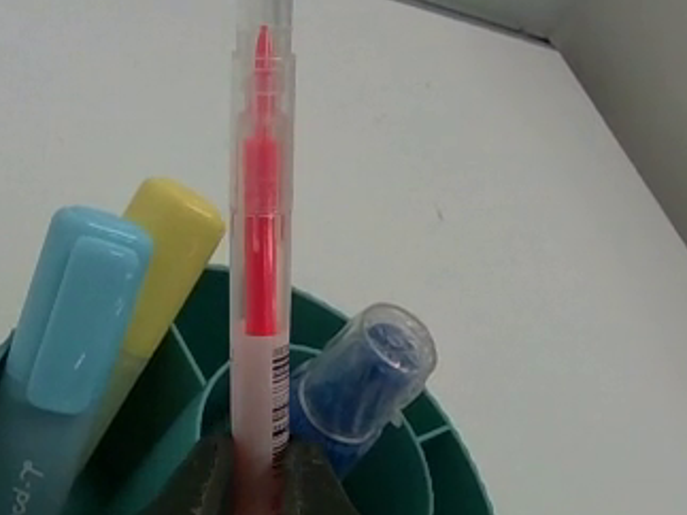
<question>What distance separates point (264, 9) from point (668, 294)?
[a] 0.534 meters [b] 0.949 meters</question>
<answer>a</answer>
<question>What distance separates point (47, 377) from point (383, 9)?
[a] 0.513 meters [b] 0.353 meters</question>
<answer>a</answer>
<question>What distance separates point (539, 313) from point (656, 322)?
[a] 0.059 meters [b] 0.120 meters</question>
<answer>b</answer>
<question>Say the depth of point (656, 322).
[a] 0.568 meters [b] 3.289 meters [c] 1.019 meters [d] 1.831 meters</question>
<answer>a</answer>
